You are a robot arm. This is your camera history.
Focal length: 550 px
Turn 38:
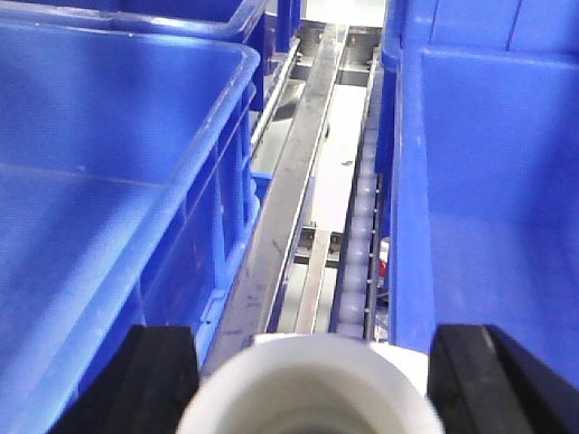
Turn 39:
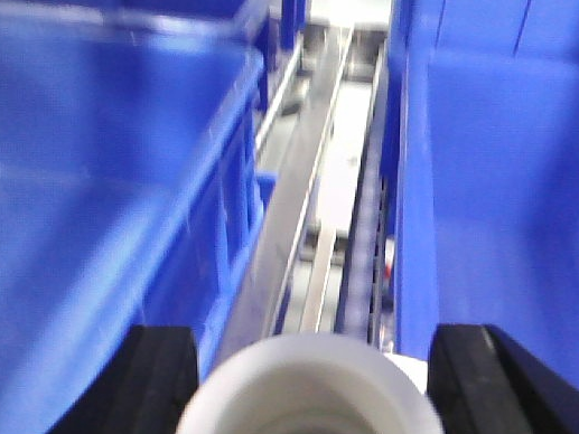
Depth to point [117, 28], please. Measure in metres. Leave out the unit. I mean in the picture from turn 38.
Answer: 0.520
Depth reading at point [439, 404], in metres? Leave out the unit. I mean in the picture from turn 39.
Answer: 0.101
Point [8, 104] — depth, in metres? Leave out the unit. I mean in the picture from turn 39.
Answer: 0.550
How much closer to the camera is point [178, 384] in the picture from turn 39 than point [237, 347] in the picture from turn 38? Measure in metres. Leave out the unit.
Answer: 0.296
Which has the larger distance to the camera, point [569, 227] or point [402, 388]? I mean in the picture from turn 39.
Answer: point [569, 227]
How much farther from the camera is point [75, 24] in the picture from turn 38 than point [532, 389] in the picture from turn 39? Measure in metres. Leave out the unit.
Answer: 0.436
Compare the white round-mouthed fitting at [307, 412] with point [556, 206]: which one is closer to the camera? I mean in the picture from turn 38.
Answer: white round-mouthed fitting at [307, 412]
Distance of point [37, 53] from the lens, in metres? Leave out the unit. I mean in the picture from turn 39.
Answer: 0.518
